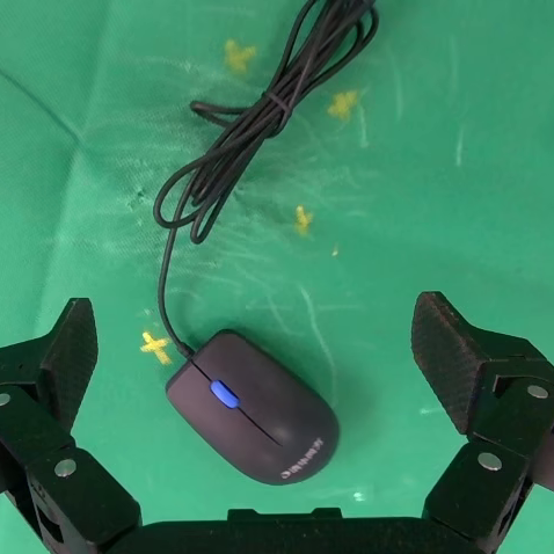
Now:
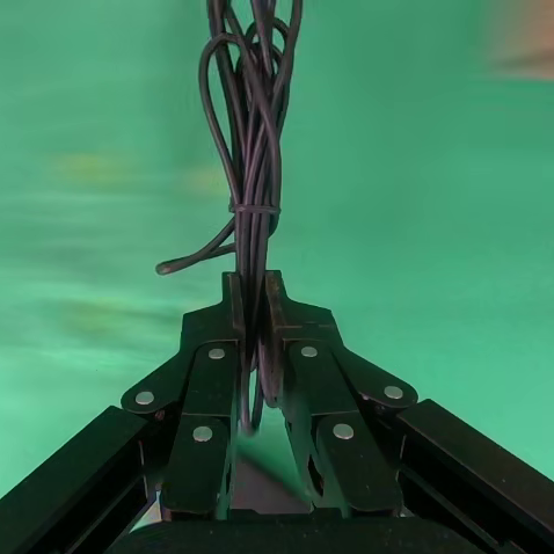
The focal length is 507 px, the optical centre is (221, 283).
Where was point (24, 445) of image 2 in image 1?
[74, 256]
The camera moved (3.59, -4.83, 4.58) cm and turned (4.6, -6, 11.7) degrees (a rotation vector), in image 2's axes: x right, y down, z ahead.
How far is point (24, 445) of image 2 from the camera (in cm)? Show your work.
Match in image 1: (74, 256)
Lens distortion: small
Without the rotation = (74, 256) rotated by (-4.6, 6, -11.7) degrees = (131, 321)
Shift in y = 321 - 445 = -124 px
Pixels from centre = 321 - 283 = 38 px
Depth = (focal length * move down - pixels from centre * move ahead) / shift = (507 * (-4.83) - 38 * 4.58) / (-124) = (-2448.81 - 174.04) / (-124) = -2622.85 / (-124) = 21.2 cm
